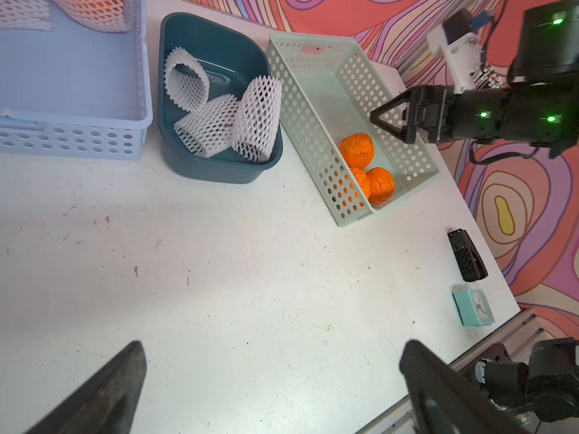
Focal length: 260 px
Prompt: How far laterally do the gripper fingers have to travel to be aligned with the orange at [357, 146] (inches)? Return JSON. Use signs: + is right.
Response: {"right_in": 5.9}

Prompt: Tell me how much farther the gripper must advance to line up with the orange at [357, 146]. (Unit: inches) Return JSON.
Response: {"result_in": 16.0}

